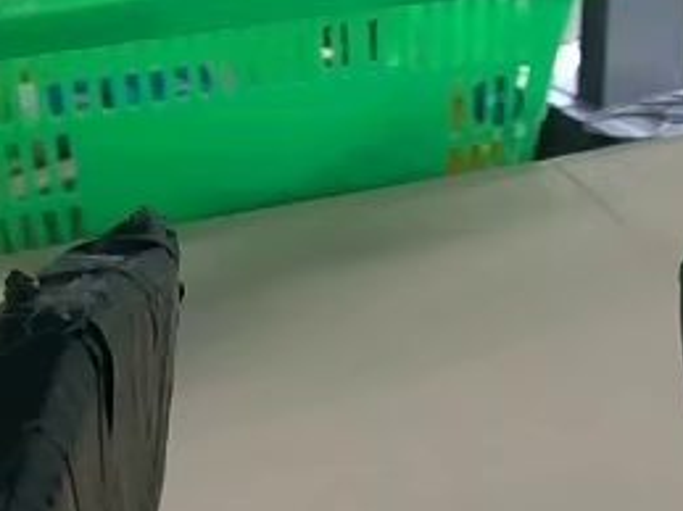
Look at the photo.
The distance from the camera to the spot at pixel (634, 230) minus the distance to the spot at pixel (25, 346) comes out to 43 cm.
The spot at pixel (141, 180) is at a depth of 52 cm.
The photo places the spot at pixel (6, 85) at a depth of 47 cm.
The real-world distance between the spot at pixel (85, 493) and the spot at pixel (634, 230) is approximately 47 cm.
The real-world distance between the spot at pixel (141, 180) and the spot at pixel (25, 346) is approximately 46 cm.
